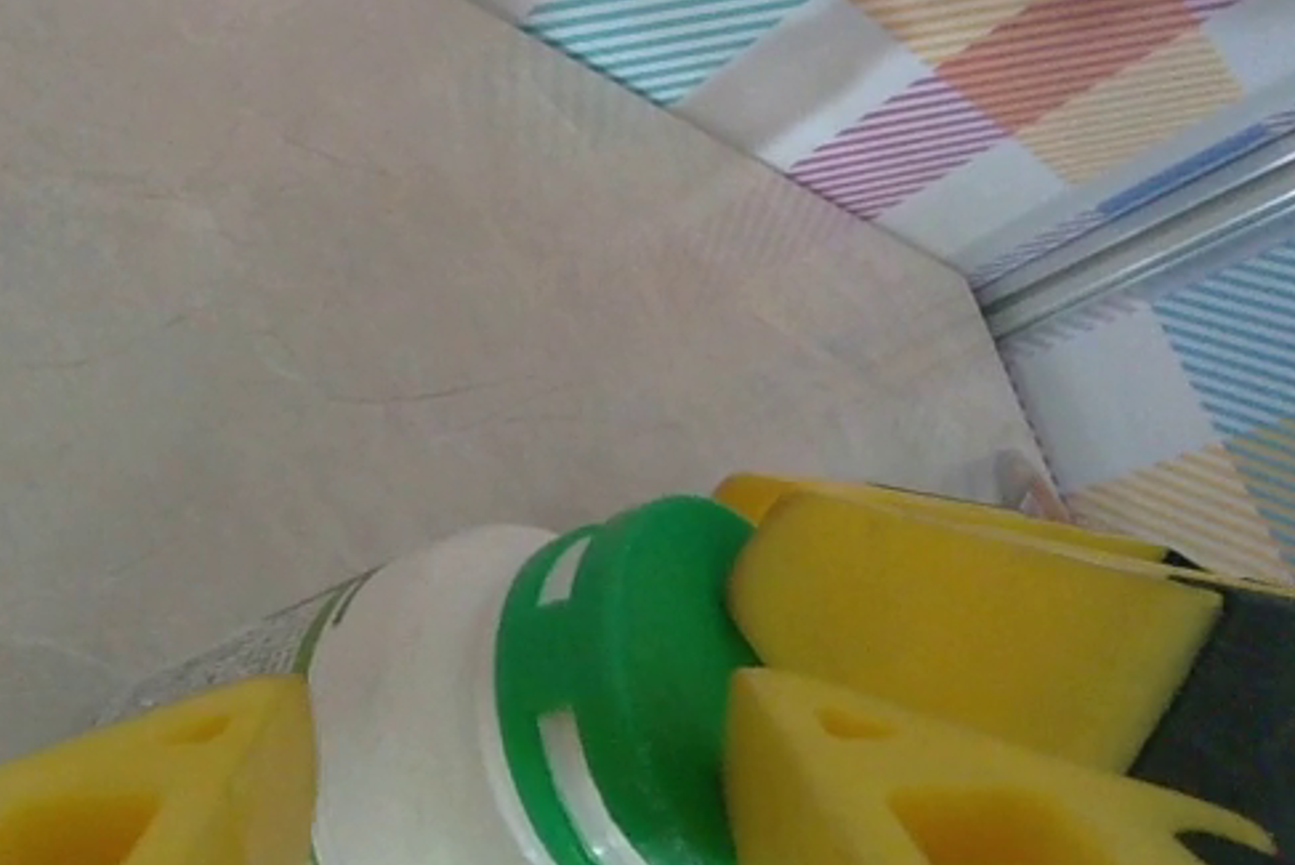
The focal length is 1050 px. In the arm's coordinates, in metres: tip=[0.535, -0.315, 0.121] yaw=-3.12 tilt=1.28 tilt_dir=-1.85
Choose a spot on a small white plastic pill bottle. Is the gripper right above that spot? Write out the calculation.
Small white plastic pill bottle: pixel (421, 762)
Spot straight below the gripper: (510, 734)
Offset right in the picture ~ 0.000 m
Offset up in the picture ~ 0.001 m
Picture right, in the arm's axes = (cos(yaw), sin(yaw)) = (cos(-3.12), sin(-3.12)) = (-1.000, -0.022)
Picture up, in the arm's axes = (-sin(yaw), cos(yaw)) = (0.022, -1.000)
Move = offset right * picture right + offset up * picture up = 0.000 * (-1.000, -0.022) + 0.001 * (0.022, -1.000) = (0.000, -0.001) m
Target = tip + move = (0.535, -0.315) + (0.000, -0.001) = (0.535, -0.316) m
Length of the move = sqrt(0.000**2 + (-0.001)**2) = 0.001 m
Lined up (within 0.02 m)? 0.001 < 0.02, so yes
